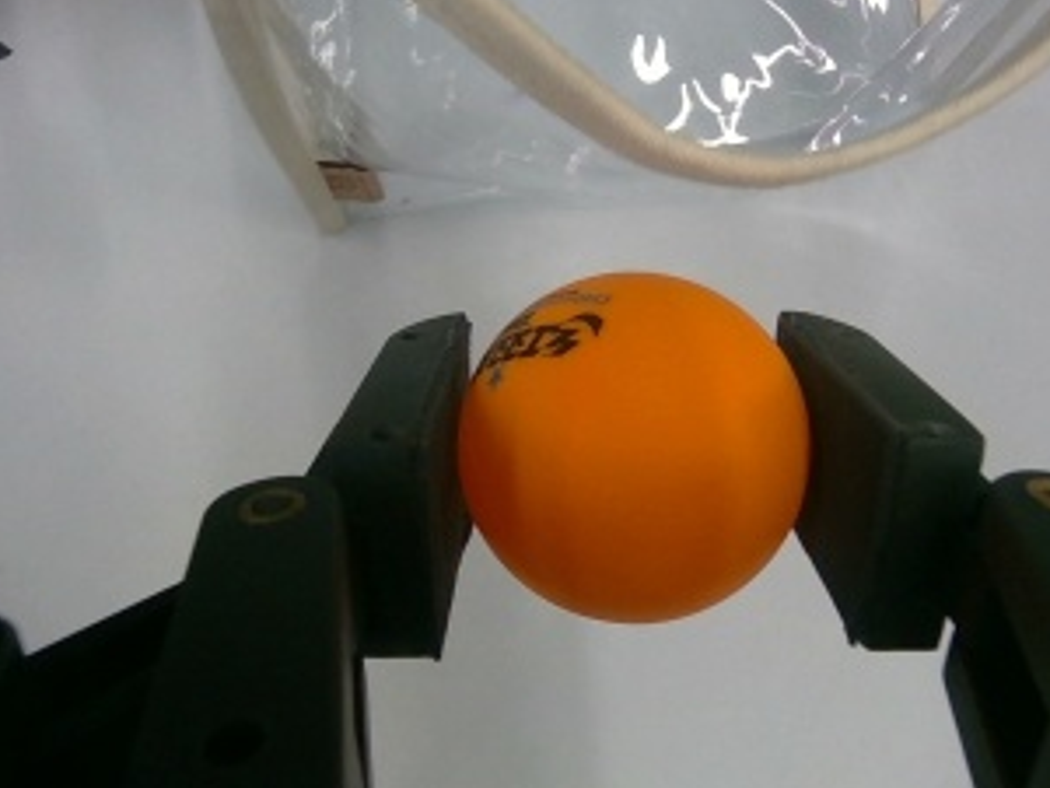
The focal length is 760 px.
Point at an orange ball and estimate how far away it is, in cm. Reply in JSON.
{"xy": [628, 446], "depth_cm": 8.1}
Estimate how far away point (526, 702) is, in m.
0.30
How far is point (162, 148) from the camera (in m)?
0.30
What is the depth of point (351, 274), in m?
0.30
